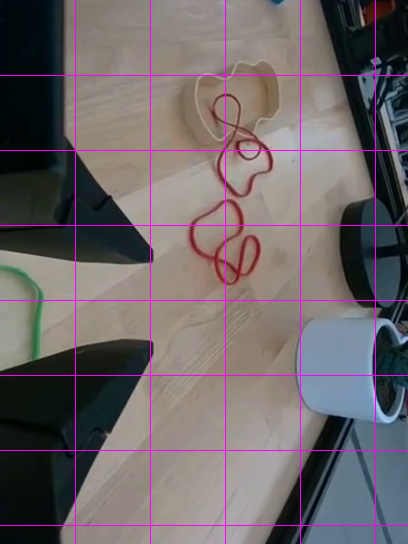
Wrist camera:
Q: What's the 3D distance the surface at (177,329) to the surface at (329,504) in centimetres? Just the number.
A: 224.7
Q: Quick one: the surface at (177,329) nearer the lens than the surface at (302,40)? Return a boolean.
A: True
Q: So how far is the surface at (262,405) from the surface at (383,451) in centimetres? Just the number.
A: 283.8
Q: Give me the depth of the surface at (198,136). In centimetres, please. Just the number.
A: 29.3
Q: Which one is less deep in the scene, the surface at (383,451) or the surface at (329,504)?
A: surface at (329,504)
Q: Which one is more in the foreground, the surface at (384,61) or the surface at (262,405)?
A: surface at (262,405)
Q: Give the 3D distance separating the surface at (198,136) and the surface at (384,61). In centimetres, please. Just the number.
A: 39.0
